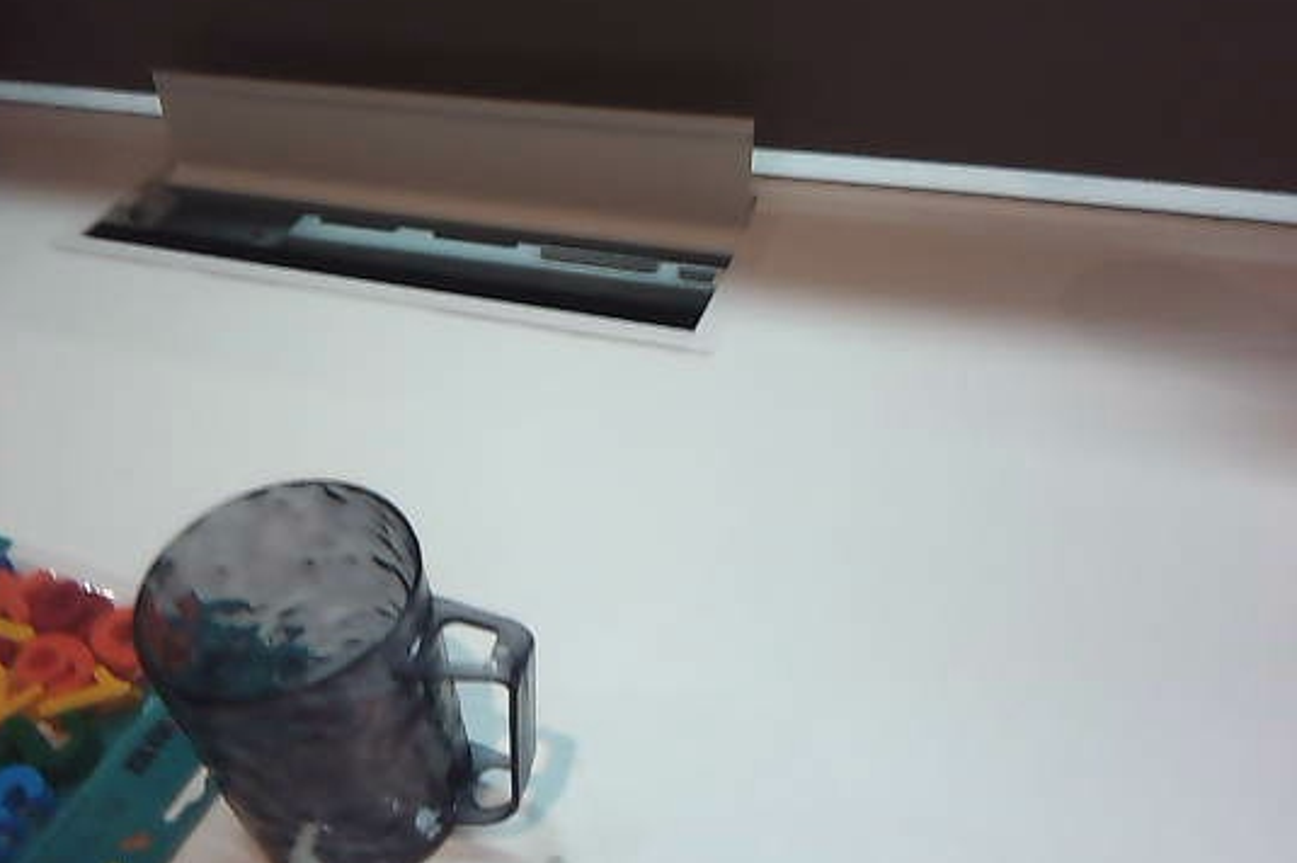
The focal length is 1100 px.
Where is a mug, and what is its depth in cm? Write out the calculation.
Location: (292, 619)
Opposite edges: (236, 497), (451, 828)
Size in pixels = √((451 − 236)² + (828 − 497)²) = 395 px
Physical size ≈ 11.8 cm
Distance = focal length × physical size / size in pixels = 1100 × 11.8 / 395 = 32.9 cm
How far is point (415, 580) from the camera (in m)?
0.286
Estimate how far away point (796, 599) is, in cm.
38.8
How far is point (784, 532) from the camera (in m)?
0.411
